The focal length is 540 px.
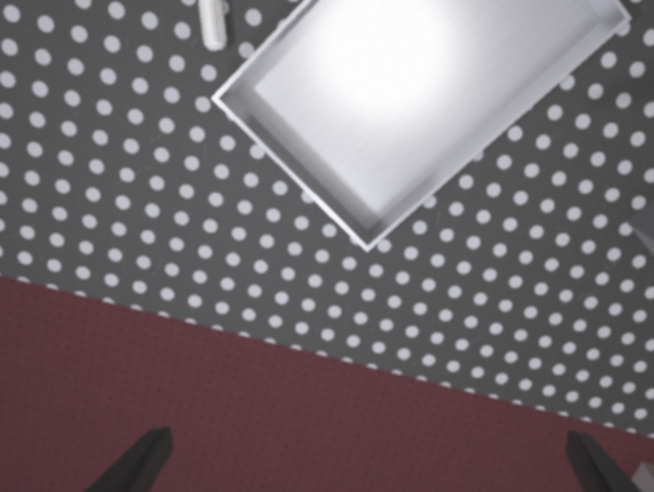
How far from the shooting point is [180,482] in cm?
174.3

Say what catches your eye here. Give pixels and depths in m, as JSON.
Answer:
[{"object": "tray", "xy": [422, 51], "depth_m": 0.372}]

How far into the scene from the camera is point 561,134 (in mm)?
386

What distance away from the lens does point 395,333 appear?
0.455m

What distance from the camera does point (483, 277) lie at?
0.431 meters

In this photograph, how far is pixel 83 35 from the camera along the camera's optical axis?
1.280ft

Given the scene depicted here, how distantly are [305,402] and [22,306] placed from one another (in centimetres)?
81.8

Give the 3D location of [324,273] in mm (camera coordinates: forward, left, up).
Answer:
(440, 1, -22)

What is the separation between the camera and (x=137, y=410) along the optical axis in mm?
1655

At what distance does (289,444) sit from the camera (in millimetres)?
1666

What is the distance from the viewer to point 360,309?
1.475ft

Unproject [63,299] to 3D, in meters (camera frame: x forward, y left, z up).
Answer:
(1.541, 0.708, -0.145)

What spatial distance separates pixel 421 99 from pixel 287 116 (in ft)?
0.320
